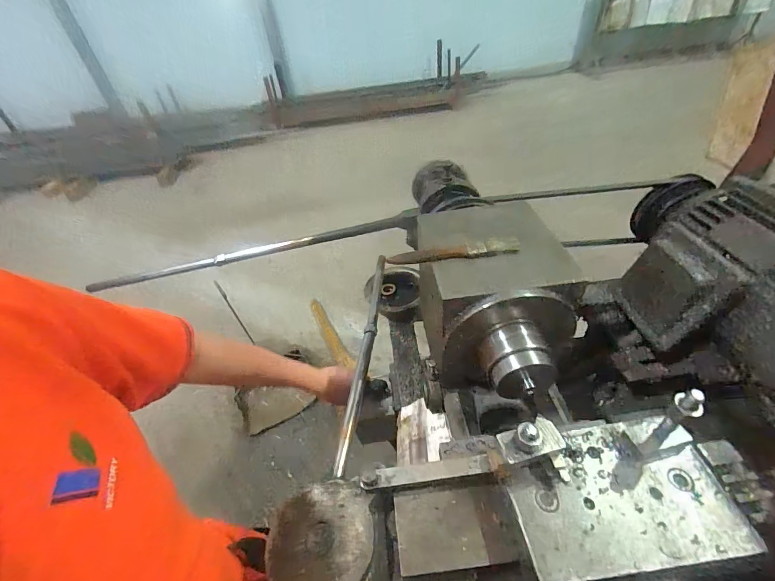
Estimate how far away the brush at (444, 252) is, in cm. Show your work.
Edges: (385, 262), (519, 244)
Actual size parallel to the image plane: about 15.9 cm
Size in the image = sqrt((519 - 385)^2 + (262 - 244)^2) = 135 px
Focal length: about 350 px
Depth = focal length * actual size / size in the image = 350 * 15.9 / 135 = 41.2 cm
